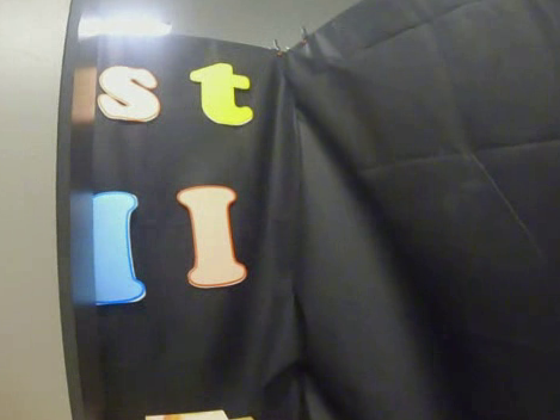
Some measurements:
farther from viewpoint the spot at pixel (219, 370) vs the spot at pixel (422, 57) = The spot at pixel (219, 370).
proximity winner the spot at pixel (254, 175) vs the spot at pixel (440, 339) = The spot at pixel (440, 339).
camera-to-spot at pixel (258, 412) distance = 107.0 cm.
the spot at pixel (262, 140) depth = 128.5 cm.
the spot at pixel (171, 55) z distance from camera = 120.0 cm.
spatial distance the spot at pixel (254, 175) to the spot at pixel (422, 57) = 67.4 cm.
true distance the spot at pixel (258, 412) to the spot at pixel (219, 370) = 23.9 cm.
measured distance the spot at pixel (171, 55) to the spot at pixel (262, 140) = 46.1 cm.
